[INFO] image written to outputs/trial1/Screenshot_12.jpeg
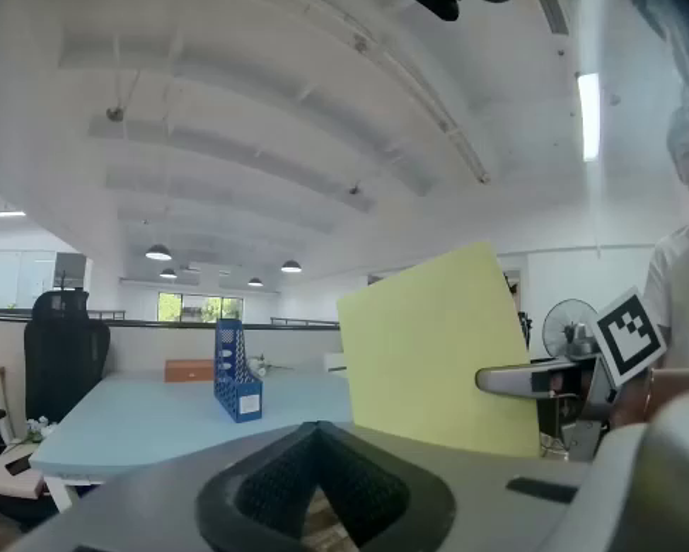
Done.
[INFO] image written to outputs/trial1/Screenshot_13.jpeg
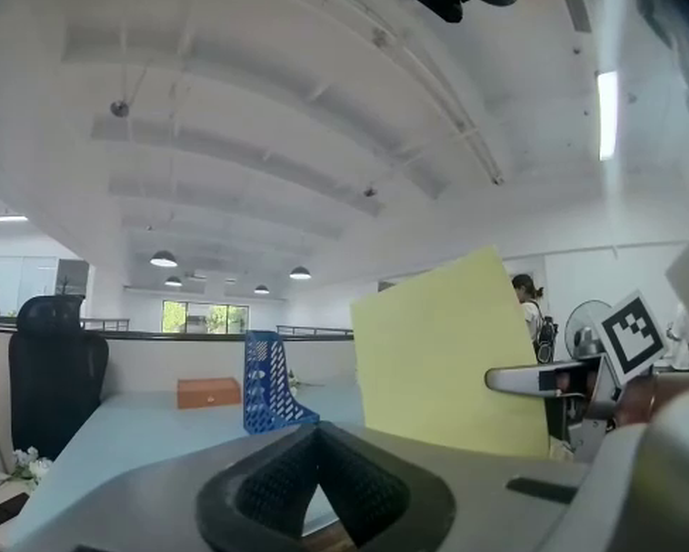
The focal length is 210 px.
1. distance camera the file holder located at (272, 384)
0.55 metres
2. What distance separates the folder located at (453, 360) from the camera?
0.23 metres
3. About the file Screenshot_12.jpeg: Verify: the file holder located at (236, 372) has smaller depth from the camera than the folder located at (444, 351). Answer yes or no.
no
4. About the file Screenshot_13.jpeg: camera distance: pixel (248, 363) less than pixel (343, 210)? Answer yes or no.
yes
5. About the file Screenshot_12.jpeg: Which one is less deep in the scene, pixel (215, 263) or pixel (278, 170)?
pixel (278, 170)
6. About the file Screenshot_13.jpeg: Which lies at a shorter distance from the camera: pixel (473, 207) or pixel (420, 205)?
pixel (473, 207)
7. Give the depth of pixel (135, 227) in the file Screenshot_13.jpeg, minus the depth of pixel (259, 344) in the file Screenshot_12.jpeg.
2.42 metres
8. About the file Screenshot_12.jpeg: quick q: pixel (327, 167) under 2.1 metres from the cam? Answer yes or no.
no
